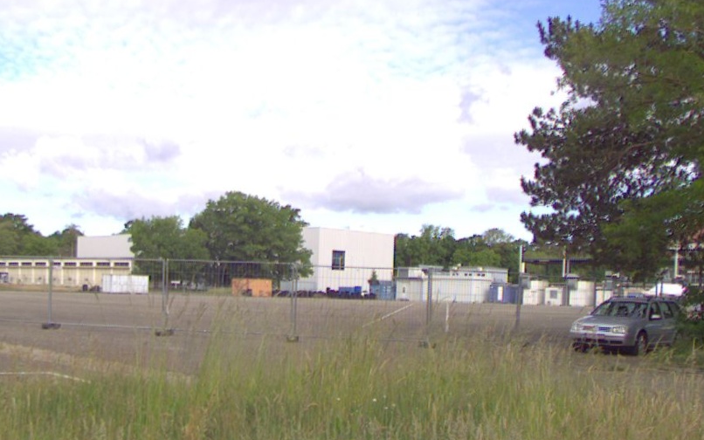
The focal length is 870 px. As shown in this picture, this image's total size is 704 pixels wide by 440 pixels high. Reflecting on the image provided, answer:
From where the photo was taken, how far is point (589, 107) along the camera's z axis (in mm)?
24300

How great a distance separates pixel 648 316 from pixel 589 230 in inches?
200

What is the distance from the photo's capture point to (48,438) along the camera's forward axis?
561cm

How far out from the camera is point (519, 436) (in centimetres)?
588

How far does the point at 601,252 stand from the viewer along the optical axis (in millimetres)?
28205

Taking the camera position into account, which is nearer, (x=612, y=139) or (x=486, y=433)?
(x=486, y=433)

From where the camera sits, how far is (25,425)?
16.3 feet

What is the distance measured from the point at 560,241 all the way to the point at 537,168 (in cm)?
256

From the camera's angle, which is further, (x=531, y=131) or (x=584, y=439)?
(x=531, y=131)

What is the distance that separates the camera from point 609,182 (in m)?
27.2

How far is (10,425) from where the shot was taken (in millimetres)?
5307

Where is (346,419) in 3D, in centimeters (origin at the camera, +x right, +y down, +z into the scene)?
(-4, 126, 563)

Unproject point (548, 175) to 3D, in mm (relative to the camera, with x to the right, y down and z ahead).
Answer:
(5946, -1229, 28267)

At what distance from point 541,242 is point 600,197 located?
3.21 metres

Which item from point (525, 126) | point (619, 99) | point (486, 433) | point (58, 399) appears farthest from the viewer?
point (525, 126)

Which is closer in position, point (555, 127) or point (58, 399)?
point (58, 399)

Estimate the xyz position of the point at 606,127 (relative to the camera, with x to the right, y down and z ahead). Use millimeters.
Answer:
(7524, -2573, 27904)

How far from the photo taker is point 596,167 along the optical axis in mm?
27065

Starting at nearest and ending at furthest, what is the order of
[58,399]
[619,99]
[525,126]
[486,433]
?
[486,433], [58,399], [619,99], [525,126]

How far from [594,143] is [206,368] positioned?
24262 millimetres

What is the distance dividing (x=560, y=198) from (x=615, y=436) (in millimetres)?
23261

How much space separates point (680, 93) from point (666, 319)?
560cm

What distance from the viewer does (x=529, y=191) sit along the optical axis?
3067cm
